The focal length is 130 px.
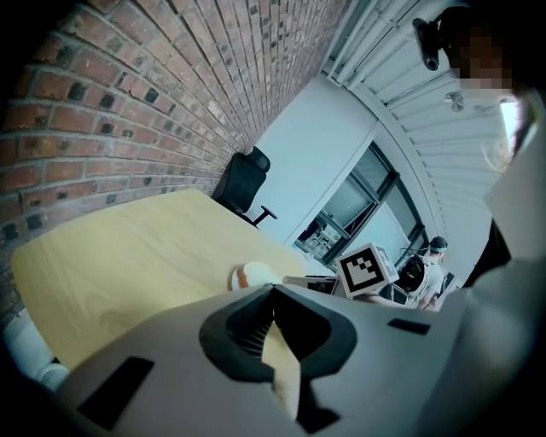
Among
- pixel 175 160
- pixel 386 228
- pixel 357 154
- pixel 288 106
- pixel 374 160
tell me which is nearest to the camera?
pixel 175 160

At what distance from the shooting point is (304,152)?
1500 millimetres

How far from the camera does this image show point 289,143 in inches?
58.09

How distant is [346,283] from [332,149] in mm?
1794

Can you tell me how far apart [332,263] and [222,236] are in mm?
2429

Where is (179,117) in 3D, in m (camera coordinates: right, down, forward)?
(-0.362, -0.395, 0.353)

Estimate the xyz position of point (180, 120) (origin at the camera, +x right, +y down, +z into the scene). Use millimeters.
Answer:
(-367, -390, 369)

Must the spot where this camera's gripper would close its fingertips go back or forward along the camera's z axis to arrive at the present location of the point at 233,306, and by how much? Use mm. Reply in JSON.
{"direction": "back", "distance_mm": 43}

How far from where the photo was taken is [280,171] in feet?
5.13

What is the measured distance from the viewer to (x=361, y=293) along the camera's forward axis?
0.14 meters

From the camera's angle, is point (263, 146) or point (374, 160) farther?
point (374, 160)

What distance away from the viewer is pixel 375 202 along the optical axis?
78.33 inches

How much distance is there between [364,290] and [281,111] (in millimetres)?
1891

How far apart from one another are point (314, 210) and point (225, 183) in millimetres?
1160

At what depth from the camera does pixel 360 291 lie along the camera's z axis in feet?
0.48

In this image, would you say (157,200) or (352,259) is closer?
(352,259)

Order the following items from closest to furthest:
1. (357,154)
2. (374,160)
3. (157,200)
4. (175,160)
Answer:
1. (157,200)
2. (175,160)
3. (357,154)
4. (374,160)

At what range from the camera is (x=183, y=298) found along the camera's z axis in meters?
0.16

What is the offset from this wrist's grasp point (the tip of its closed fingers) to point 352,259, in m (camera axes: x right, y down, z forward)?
(0.113, 0.007, 0.064)

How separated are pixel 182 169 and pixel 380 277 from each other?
0.87 meters

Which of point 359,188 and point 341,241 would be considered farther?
point 341,241

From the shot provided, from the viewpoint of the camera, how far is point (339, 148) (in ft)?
4.86

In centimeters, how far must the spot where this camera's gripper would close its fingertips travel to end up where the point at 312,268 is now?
211.7

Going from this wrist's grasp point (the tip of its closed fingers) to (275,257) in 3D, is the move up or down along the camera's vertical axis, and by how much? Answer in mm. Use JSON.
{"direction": "down", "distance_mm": 92}

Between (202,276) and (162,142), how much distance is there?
0.53 meters

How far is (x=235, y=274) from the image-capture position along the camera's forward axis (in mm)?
272

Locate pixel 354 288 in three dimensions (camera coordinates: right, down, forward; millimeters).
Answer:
(116, 98, 153)
